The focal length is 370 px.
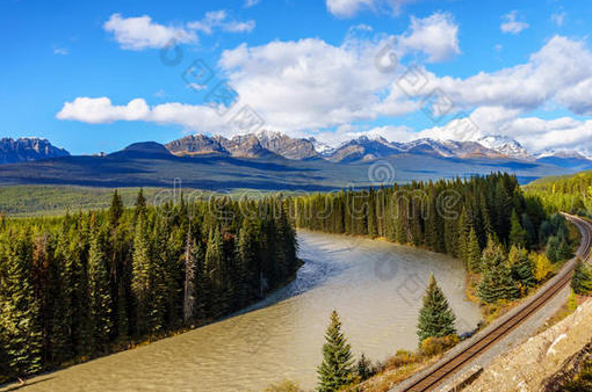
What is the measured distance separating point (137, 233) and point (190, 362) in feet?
59.5

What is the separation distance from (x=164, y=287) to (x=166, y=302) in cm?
233

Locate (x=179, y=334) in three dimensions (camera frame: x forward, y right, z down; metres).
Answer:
(48.91, -14.93, 17.89)

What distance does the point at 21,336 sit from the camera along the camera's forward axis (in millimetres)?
37568

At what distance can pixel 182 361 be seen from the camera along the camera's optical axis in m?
39.5

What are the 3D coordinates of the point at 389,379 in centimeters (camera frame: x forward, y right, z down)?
(2561, 650, 1276)

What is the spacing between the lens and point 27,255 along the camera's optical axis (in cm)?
4008

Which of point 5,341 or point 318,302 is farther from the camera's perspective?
point 318,302

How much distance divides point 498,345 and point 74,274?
42753mm

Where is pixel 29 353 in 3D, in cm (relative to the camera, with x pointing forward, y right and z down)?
(3827, -2620, 1554)

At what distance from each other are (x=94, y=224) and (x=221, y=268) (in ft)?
62.5

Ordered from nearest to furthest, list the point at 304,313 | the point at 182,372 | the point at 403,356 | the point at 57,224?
the point at 403,356 < the point at 182,372 < the point at 304,313 < the point at 57,224

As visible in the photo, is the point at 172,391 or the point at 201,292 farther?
the point at 201,292

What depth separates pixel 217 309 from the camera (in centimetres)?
5477

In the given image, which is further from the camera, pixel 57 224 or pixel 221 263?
pixel 57 224

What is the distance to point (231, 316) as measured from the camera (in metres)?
55.7

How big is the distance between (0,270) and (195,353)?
2090 centimetres

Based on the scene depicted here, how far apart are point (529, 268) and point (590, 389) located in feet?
153

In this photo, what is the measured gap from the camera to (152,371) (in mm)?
37231

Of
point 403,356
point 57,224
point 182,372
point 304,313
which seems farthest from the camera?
point 57,224

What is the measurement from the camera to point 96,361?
136 ft

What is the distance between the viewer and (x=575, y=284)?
37.7 meters

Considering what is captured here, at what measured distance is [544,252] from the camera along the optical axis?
6623cm
